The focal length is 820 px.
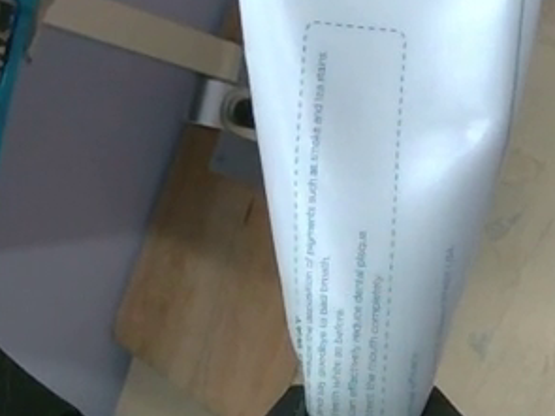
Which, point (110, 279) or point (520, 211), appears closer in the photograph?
point (520, 211)

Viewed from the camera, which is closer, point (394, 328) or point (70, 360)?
point (394, 328)

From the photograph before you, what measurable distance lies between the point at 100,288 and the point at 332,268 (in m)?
0.64

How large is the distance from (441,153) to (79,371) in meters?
0.68

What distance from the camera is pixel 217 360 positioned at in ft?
2.07

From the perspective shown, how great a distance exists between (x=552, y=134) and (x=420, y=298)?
0.39 metres

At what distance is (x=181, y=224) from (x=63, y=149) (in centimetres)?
11.3

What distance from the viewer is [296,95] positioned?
4.74 inches

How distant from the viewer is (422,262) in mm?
116

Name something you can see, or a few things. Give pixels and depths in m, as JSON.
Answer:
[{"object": "white toothpaste tube", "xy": [394, 112], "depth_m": 0.117}]

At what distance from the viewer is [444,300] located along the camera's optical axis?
0.12 metres

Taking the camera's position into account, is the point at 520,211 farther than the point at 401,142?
Yes

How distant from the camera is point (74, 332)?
734 mm

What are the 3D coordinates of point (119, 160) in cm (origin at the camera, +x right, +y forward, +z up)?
(-13.3, 72.2, 4.1)

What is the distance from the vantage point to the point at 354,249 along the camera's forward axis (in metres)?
0.12

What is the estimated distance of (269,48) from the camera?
122 millimetres

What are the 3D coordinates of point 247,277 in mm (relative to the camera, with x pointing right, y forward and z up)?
(-21, 629, -53)

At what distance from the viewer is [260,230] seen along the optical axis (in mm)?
629
